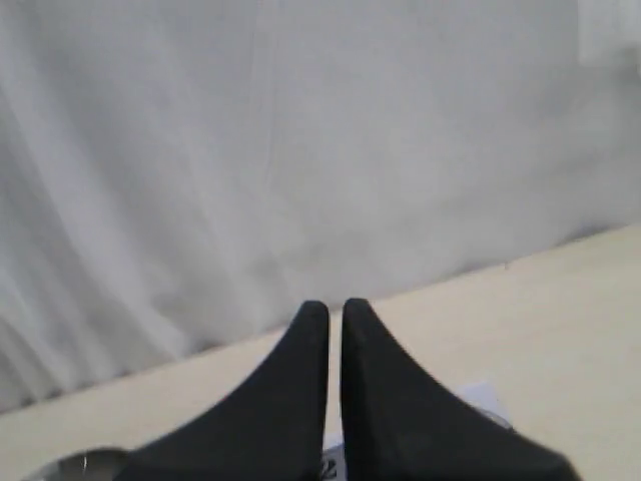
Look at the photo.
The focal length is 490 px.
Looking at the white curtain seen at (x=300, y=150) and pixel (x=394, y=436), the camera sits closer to pixel (x=394, y=436).
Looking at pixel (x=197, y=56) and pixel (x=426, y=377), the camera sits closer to pixel (x=426, y=377).
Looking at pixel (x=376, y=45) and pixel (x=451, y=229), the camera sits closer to pixel (x=376, y=45).
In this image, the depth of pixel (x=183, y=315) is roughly 72.8 cm.
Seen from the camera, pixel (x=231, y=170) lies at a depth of 64.0 cm.
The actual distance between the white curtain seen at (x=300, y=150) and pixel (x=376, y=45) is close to 15.5 cm.
